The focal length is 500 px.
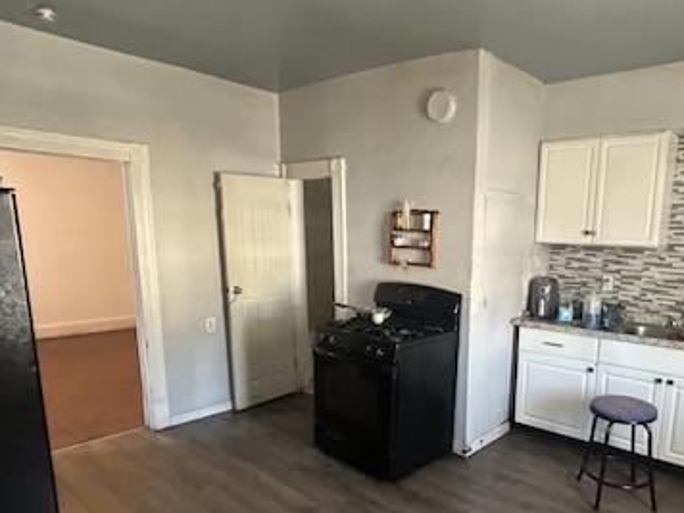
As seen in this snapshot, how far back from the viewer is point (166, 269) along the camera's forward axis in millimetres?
4057

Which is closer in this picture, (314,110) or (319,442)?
(319,442)

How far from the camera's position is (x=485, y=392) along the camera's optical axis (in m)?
3.34

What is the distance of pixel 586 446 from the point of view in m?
3.13

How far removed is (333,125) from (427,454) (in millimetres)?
2600

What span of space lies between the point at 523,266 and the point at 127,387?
3858 millimetres

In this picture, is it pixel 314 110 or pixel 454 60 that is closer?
pixel 454 60

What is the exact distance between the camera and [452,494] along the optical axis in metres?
2.72

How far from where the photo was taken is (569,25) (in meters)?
2.72

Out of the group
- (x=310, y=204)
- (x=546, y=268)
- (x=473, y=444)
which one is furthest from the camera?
(x=310, y=204)

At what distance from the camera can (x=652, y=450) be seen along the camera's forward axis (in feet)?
8.64

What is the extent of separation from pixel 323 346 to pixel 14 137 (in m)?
2.19

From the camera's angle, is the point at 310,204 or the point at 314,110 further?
the point at 310,204

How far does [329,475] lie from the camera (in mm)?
3044

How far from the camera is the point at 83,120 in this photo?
3745 mm

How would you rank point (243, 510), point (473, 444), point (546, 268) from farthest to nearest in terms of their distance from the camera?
point (546, 268), point (473, 444), point (243, 510)

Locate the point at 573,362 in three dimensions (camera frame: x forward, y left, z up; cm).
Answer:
(318, -162, -73)

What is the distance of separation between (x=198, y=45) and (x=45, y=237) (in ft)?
15.8

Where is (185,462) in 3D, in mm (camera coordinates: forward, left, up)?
(3366, 1015, -1389)

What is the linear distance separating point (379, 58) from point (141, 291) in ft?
7.74

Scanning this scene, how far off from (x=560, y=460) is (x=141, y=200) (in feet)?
11.4

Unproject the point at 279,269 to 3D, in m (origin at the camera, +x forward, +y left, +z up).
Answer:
(4.60, 0.51, -0.16)

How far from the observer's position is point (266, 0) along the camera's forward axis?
2817mm
